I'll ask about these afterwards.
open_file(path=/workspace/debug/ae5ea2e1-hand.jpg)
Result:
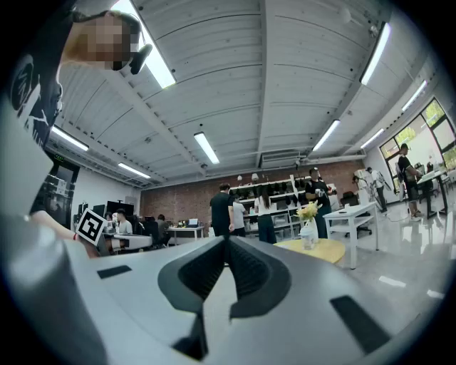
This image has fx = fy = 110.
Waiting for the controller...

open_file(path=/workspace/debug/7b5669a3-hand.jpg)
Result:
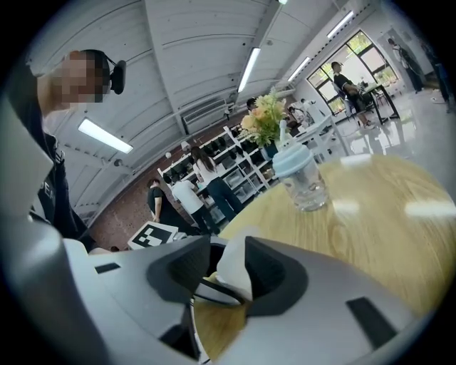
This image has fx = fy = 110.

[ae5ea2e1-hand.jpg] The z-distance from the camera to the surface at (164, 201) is 14.0 feet.
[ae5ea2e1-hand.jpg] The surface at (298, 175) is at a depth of 11.8 feet.
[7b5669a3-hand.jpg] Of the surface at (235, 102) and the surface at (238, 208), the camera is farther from the surface at (235, 102).
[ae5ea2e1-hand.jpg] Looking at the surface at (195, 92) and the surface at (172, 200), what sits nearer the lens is the surface at (195, 92).
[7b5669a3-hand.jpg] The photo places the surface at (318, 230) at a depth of 0.5 feet.
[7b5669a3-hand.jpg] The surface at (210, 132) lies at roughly 10.4 feet from the camera.
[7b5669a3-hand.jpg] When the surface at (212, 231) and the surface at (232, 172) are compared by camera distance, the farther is the surface at (232, 172).
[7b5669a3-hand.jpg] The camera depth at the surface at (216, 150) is 8.8 feet.
